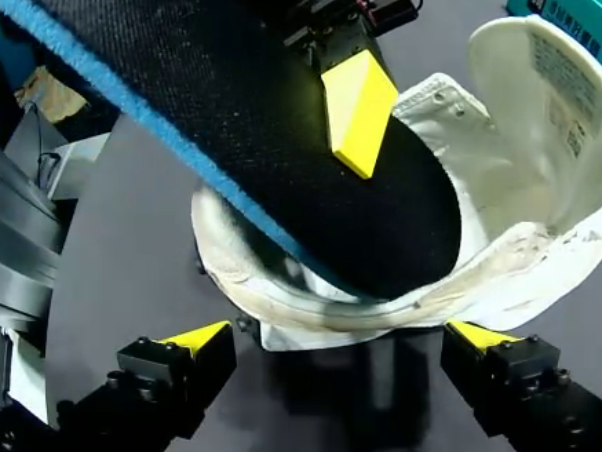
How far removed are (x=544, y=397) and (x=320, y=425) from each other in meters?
0.148

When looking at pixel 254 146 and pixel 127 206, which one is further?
pixel 127 206

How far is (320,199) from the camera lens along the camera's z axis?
8.0 centimetres

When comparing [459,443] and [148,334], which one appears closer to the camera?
[459,443]

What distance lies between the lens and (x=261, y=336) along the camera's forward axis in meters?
0.182

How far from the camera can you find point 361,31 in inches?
3.86

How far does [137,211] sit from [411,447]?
0.293 m

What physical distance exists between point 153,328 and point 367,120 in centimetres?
21.0

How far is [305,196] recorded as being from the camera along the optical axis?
7.7 centimetres

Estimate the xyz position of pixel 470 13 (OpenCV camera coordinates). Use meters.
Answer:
(0.271, -0.363, 0.331)

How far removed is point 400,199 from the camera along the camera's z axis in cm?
10.6

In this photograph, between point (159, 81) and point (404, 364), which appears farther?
point (404, 364)

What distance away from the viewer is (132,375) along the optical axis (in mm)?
64

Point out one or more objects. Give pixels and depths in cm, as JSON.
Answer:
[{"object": "tongue", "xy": [568, 69], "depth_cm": 5.1}]

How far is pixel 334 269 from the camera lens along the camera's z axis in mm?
83

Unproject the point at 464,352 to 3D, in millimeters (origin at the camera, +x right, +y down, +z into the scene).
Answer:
(53, 42, 79)

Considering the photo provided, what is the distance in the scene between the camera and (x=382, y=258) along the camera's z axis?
0.096 meters

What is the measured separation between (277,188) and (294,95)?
30 mm
